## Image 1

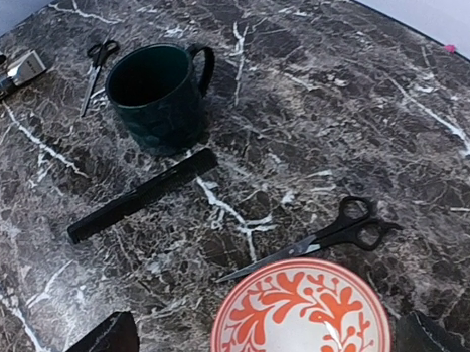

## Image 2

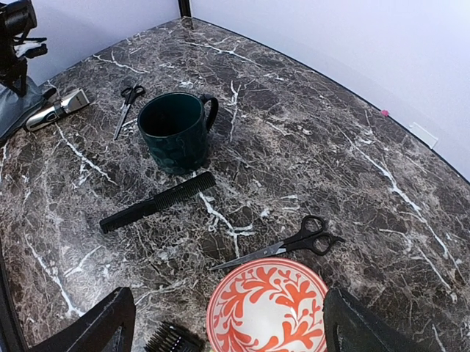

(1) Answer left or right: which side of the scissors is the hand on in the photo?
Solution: Left
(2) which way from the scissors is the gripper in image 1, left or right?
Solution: Left
